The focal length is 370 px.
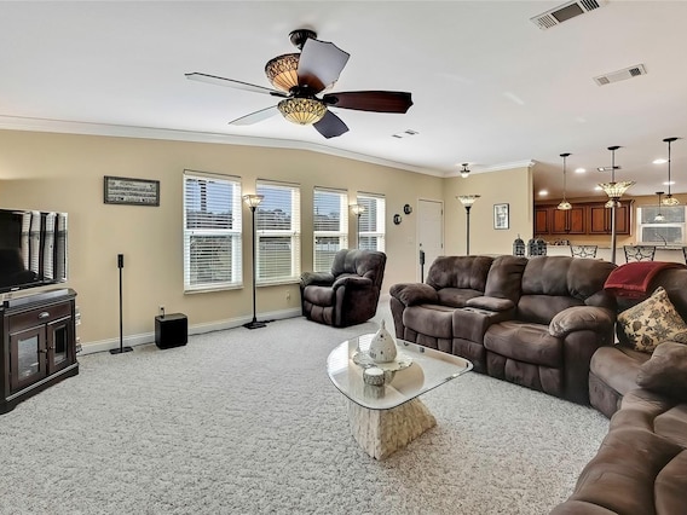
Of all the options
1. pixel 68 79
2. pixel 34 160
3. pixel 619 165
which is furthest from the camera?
pixel 619 165

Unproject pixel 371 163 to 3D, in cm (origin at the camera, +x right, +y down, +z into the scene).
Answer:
(53, -177, 690)

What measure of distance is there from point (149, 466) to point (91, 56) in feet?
9.50

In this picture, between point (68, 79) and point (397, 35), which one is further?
point (68, 79)

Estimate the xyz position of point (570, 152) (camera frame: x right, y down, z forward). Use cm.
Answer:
(382, -177, 624)

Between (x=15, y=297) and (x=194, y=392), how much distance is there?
5.55ft

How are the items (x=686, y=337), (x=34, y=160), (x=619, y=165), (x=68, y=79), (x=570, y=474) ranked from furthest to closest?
(x=619, y=165) > (x=34, y=160) > (x=68, y=79) > (x=686, y=337) > (x=570, y=474)

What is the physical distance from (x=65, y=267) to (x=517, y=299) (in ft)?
15.1

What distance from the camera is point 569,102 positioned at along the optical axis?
3.91m

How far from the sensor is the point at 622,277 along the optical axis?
3.02 metres

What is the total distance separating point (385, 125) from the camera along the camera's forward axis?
4763 millimetres

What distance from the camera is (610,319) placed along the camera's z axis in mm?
2842

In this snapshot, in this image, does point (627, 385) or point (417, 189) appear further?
point (417, 189)

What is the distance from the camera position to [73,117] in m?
3.94

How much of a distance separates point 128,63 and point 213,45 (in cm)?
78

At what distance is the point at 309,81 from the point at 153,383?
2.84m

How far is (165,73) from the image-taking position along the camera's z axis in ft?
9.99

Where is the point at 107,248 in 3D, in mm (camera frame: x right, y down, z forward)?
(-2798, -109, 4281)

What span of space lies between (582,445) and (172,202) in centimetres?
482

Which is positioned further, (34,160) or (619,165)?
(619,165)

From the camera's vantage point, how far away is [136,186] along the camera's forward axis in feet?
14.6

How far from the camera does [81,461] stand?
2.11 meters

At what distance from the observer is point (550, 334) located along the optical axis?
9.79 ft
